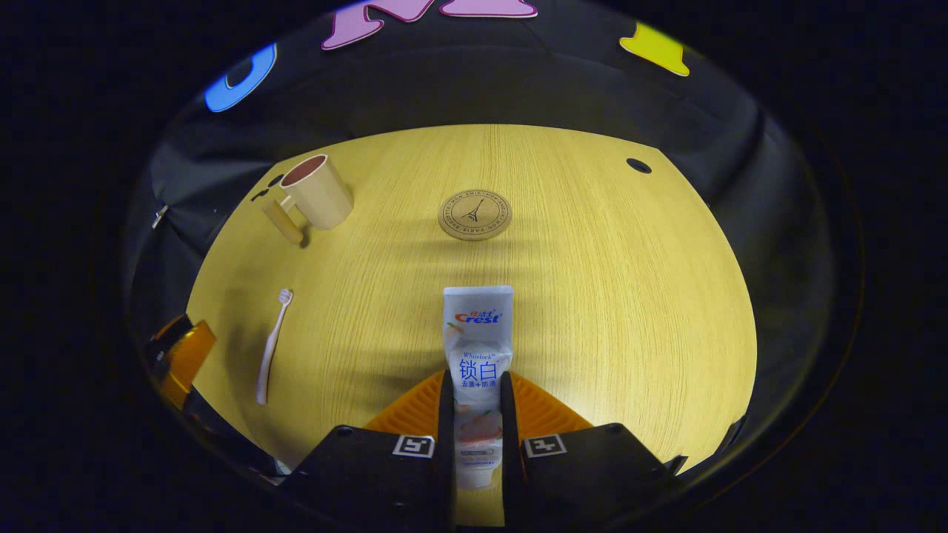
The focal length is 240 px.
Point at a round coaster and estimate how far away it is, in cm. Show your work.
Location: (475, 209)
Endpoints: (439, 215), (510, 215)
Size in the image = 510 - 439 = 71 px
True size: about 9.1 cm
Depth = focal length * true size / size in the image = 240 * 9.1 / 71 = 30.8 cm
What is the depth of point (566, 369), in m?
0.19
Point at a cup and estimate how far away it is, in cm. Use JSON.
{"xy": [311, 183], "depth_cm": 22.3}
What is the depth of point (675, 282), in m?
0.22
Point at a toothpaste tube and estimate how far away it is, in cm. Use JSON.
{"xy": [478, 306], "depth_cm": 13.9}
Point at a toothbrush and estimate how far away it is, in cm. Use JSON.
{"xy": [284, 293], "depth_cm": 23.2}
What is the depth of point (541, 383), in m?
0.19
